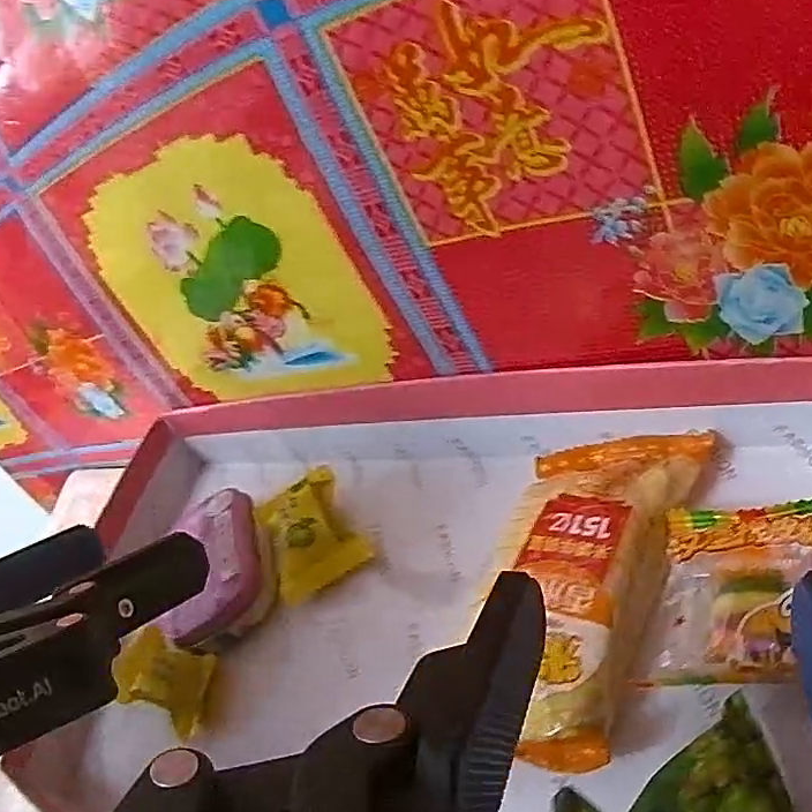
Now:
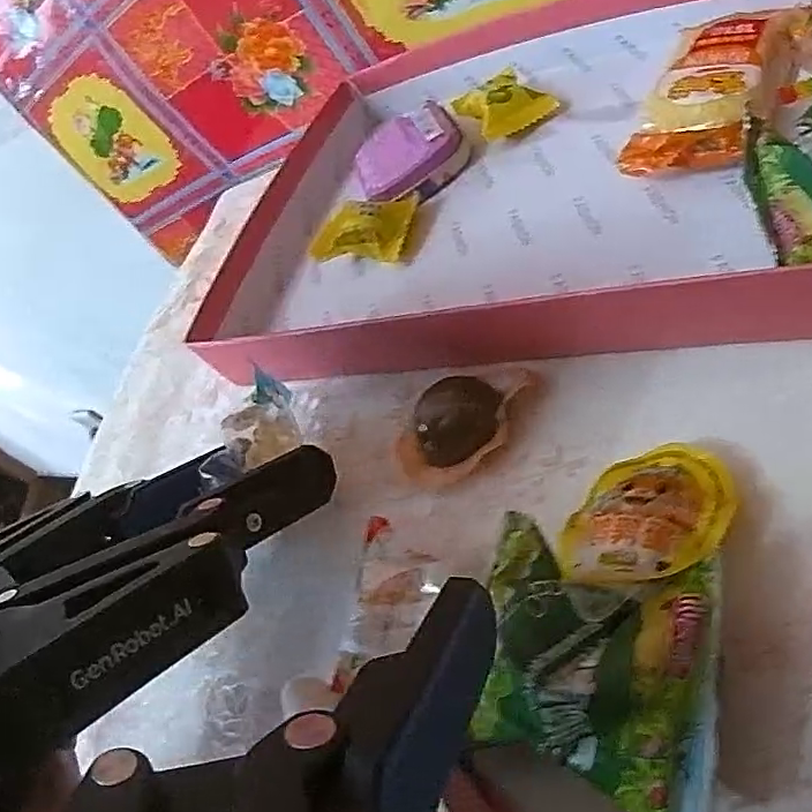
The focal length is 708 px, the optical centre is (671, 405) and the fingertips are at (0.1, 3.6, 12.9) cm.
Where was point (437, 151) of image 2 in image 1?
[231, 601]
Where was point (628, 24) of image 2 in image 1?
[467, 427]
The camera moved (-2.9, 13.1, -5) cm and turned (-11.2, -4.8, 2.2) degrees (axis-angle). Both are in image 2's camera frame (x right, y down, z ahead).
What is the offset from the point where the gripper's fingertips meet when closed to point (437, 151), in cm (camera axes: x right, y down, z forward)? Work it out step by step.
In image 1: (231, 601)
Lens distortion: too large to triangulate
Depth by eye ~ 26.0 cm
Right of the camera ~ -9.4 cm
Down from the camera ~ -10.2 cm
Offset = (right, down, depth) - fingertips = (-9.4, -10.2, 26.0) - (0.1, 3.6, 12.9) = (-9.5, -13.8, 13.1) cm
Between the fingers? no
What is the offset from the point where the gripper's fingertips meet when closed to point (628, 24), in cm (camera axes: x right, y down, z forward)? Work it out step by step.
In image 1: (467, 427)
Lens distortion: too large to triangulate
Depth by eye ~ 27.5 cm
Right of the camera ~ -1.9 cm
Down from the camera ~ -16.5 cm
Offset = (right, down, depth) - fingertips = (-1.9, -16.5, 27.5) - (0.1, 3.6, 12.9) = (-2.0, -20.1, 14.6) cm
Between the fingers? no
